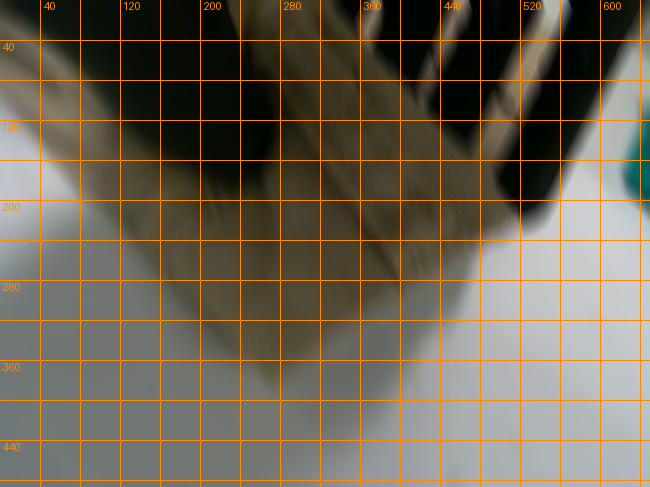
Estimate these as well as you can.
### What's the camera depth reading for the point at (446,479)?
123 mm.

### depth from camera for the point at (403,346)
142 mm.

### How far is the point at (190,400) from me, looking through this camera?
111 mm.

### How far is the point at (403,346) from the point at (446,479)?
34 mm.

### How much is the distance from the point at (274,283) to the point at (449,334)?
63 mm.

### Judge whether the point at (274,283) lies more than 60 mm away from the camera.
Yes.

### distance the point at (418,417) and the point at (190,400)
55 mm.

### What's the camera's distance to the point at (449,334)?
152 mm.

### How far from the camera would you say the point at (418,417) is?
130 mm.

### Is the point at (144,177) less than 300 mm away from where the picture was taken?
Yes.

